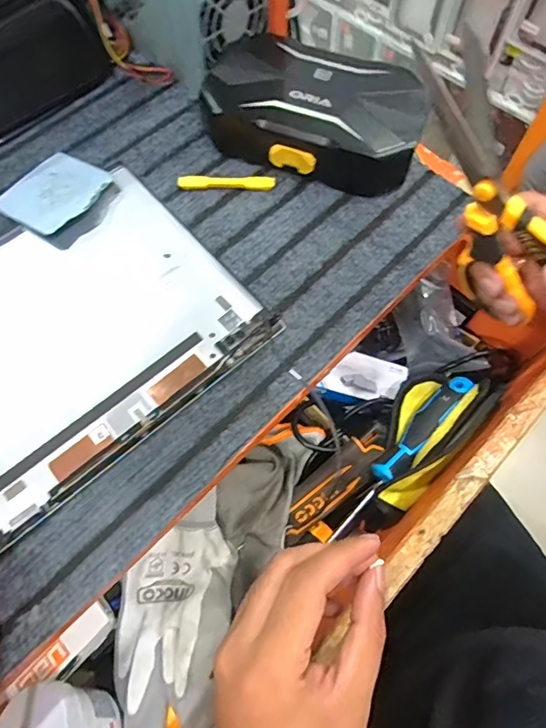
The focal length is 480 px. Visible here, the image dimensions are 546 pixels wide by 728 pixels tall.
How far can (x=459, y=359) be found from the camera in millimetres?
446

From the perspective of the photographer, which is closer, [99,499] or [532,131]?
[99,499]

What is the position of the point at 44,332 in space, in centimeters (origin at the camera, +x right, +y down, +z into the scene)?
(-17.7, -2.5, 37.6)

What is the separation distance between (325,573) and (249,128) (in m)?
0.349

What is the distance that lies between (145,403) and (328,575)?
17.6 centimetres

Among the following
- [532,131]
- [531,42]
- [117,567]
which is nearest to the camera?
[117,567]

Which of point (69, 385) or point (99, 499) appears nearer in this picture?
point (99, 499)

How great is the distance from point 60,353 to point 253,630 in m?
0.251

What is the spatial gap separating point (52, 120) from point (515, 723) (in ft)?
1.874

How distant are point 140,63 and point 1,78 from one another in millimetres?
143

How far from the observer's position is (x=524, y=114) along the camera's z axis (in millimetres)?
824

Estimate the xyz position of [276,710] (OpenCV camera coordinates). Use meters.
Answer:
(0.002, 0.139, 0.194)

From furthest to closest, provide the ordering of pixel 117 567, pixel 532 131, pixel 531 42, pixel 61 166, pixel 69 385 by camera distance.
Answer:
pixel 532 131, pixel 531 42, pixel 61 166, pixel 69 385, pixel 117 567

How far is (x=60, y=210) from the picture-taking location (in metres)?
0.389

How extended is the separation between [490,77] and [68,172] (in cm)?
75.1

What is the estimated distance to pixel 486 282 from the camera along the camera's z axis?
0.323m

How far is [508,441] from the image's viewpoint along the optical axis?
0.332 metres

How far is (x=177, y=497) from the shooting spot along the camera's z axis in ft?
1.037

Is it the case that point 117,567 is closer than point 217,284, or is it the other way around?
point 117,567

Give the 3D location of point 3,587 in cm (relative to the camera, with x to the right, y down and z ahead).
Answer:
(-16.1, 13.4, 29.1)

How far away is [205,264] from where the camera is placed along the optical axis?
38.2cm

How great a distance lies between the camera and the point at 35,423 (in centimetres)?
34.7

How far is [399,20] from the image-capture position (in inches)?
33.99
